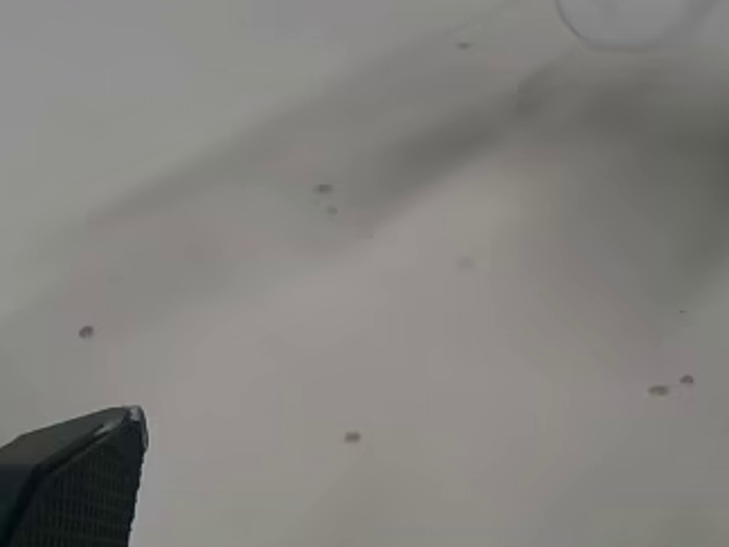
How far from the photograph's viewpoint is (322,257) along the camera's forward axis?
9.83 inches

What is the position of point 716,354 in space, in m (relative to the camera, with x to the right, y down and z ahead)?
(0.082, 0.019, 0.206)

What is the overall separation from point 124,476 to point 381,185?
0.192m

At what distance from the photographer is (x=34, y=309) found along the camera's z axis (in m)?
0.238

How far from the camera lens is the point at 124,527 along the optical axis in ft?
0.308

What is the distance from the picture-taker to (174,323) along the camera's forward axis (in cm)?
23.0

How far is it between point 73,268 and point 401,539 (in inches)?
5.28

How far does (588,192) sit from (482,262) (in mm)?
48

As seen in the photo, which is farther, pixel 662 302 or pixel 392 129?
pixel 392 129

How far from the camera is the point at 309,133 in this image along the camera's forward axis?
310 millimetres

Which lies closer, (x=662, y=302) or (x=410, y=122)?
(x=662, y=302)

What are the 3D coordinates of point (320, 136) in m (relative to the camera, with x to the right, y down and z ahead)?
(-0.015, -0.046, 0.308)

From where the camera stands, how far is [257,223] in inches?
10.48

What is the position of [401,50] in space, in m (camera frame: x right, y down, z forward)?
(0.014, -0.088, 0.363)

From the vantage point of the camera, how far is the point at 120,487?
94 mm

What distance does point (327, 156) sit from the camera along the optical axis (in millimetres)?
297

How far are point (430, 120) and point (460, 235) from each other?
0.239 ft

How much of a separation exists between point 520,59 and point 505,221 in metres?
0.113

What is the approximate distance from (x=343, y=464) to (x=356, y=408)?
17 mm

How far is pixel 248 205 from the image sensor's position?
0.275 meters
